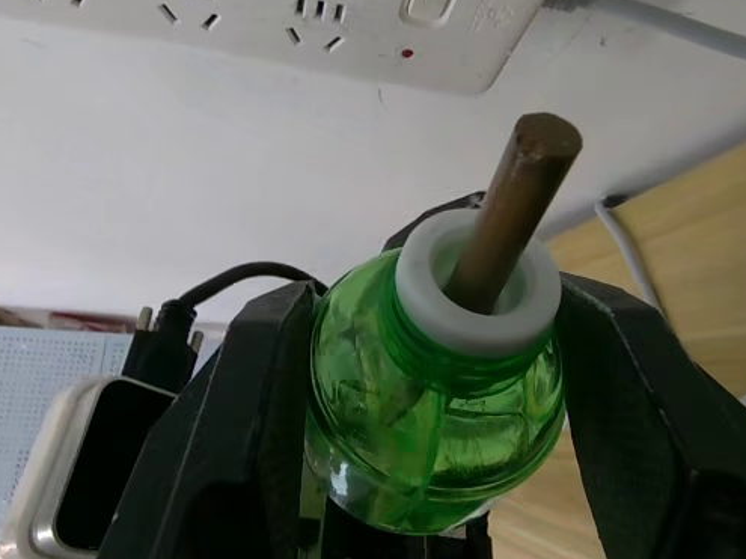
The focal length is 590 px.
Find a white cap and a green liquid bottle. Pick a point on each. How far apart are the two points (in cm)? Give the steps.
White cap: pixel (526, 306), depth ≈ 7.8 cm
Green liquid bottle: pixel (436, 409), depth ≈ 8.1 cm
Offset in the image plane ≈ 1.9 cm
Depth offset = 8.1 - 7.8 = 0.3 cm
Straight-line distance = √(offset in the image plane² + depth offset²) = √(1.9² + 0.3²) = 1.9 cm
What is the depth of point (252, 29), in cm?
21.3
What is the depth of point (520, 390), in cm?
8.3
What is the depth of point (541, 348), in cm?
8.1
